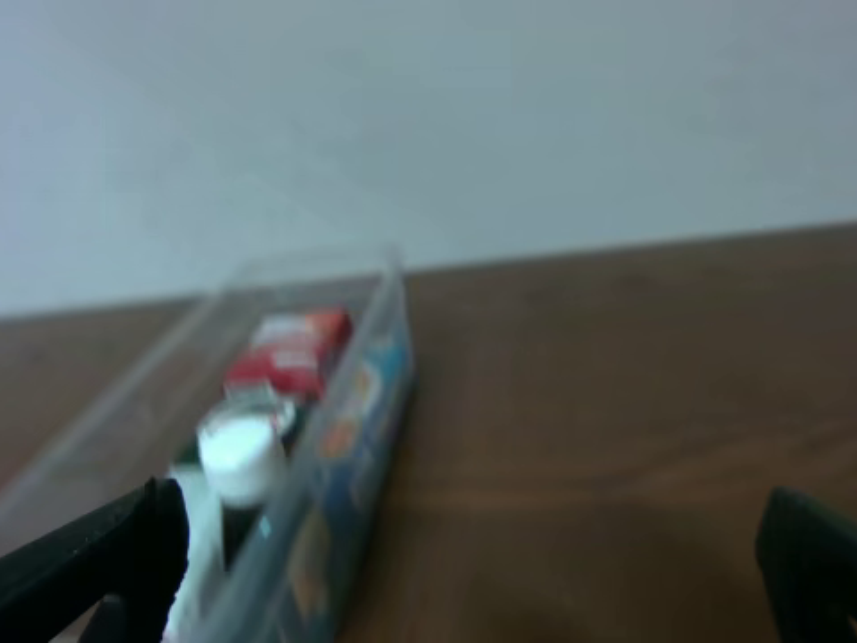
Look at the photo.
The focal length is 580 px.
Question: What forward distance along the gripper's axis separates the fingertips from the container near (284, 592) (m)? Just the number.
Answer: 0.086

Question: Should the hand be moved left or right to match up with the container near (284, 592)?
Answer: left

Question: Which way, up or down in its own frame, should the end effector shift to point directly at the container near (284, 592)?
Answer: down

